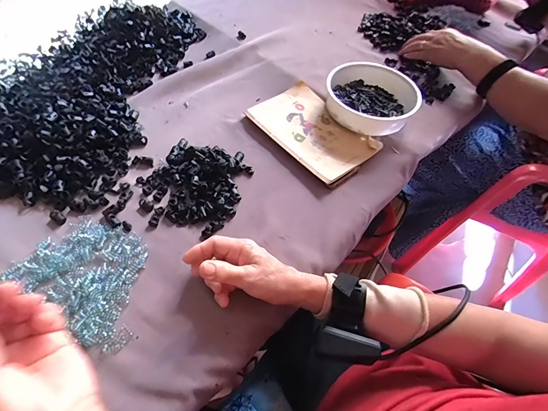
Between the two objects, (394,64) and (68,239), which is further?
(394,64)

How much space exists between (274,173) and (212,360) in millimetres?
287

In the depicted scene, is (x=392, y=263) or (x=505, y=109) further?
(x=392, y=263)

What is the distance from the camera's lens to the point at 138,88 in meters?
0.584

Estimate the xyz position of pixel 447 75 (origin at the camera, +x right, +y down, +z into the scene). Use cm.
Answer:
(37.6, -28.3, 68.7)

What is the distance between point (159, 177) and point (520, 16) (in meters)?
1.117

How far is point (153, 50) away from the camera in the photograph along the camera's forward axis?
62.7 centimetres

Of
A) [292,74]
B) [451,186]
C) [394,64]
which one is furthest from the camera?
[451,186]

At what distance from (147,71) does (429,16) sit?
765 millimetres

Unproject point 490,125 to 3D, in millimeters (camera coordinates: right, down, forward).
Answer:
(532, -196, 778)

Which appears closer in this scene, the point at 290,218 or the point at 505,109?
the point at 290,218

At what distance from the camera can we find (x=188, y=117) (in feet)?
1.825

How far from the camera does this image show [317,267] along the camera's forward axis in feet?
1.379

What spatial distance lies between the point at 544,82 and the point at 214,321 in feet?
2.155

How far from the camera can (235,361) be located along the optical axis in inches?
13.79

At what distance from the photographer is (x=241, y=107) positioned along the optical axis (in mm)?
590

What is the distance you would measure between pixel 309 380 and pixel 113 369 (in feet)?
0.960

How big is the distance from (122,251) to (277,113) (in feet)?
1.142

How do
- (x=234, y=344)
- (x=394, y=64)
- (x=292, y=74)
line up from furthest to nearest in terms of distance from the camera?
(x=394, y=64) → (x=292, y=74) → (x=234, y=344)

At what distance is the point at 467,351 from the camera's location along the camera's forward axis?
32.5cm

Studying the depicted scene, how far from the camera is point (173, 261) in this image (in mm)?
398

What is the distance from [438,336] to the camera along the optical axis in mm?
335

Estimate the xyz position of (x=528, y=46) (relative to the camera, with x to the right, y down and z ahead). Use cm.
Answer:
(76.0, -47.6, 95.1)
